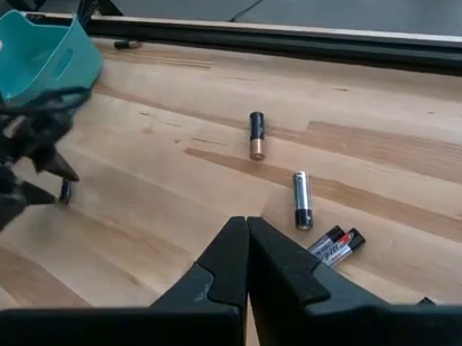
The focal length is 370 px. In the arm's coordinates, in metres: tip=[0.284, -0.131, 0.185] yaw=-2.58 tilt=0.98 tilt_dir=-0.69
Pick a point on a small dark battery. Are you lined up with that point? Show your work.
Small dark battery: pixel (257, 156)
Going straight down, the gripper lands at: (348, 324)
Gap right in the image ≈ -0.055 m
Gap up in the image ≈ 0.151 m
Image right, in the arm's axes = (cos(yaw), sin(yaw)) = (cos(-2.58), sin(-2.58)) = (-0.846, -0.533)
Image up, in the arm's axes = (-sin(yaw), cos(yaw)) = (0.533, -0.846)
Move = gap right * image right + gap up * image up = -0.055 * (-0.846, -0.533) + 0.151 * (0.533, -0.846) = (0.127, -0.098) m
Target = tip + move = (0.284, -0.131) + (0.127, -0.098) = (0.411, -0.229) m
Length of the move = sqrt(0.127^2 + (-0.098)^2) = 0.160 m
Lined up (within 0.02 m)? 0.160 >= 0.02, so no
